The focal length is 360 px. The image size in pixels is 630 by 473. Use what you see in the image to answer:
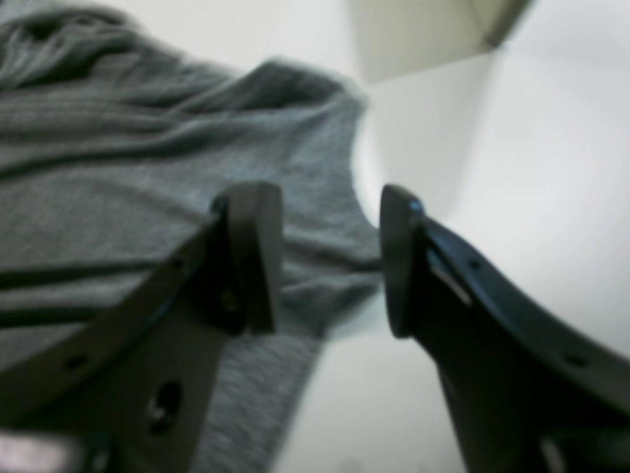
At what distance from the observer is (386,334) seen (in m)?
0.23

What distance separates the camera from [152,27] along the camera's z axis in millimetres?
314

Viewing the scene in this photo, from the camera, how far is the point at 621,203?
0.31 meters

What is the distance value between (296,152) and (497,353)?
234 millimetres

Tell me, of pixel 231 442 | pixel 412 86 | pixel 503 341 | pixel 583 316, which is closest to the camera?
pixel 503 341

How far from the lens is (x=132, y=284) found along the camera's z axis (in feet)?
0.72

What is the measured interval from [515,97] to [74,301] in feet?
1.33

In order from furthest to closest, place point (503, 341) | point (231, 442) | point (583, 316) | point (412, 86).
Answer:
point (412, 86)
point (583, 316)
point (231, 442)
point (503, 341)

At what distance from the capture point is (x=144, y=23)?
0.32 metres

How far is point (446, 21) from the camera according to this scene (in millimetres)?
394

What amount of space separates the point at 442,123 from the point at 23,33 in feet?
1.15

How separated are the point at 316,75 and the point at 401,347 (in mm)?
232

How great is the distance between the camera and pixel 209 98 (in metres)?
0.29

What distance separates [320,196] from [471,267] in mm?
188

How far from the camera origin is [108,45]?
0.29 m

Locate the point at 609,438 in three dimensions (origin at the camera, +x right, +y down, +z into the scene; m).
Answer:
(0.035, 0.024, 0.041)

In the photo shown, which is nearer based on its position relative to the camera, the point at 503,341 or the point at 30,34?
the point at 503,341

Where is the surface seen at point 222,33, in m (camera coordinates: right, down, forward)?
(-0.082, -0.182, 0.325)

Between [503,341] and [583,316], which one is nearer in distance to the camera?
[503,341]

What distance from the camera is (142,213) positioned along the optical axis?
0.24 m

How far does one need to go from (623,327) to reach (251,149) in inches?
12.13

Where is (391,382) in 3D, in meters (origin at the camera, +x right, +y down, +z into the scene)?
(0.047, 0.089, 0.217)

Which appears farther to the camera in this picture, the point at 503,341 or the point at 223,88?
the point at 223,88
